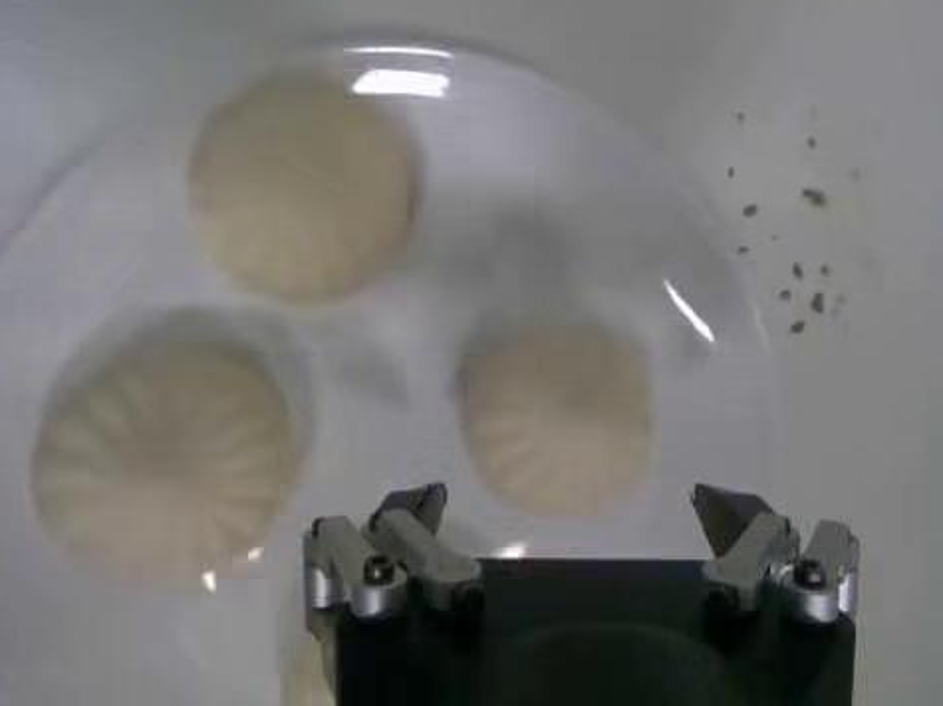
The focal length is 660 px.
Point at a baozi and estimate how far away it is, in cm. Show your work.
Location: (554, 417)
Opposite edges: (556, 318), (556, 514)
Size in pixels = 514 - 318 = 196 px
Actual size: about 8.6 cm
Distance from the camera = focal length * actual size / size in pixels = 660 * 8.6 / 196 = 29.0 cm
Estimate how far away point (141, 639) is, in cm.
24.3
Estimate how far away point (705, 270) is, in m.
0.300
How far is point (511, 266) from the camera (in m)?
0.287
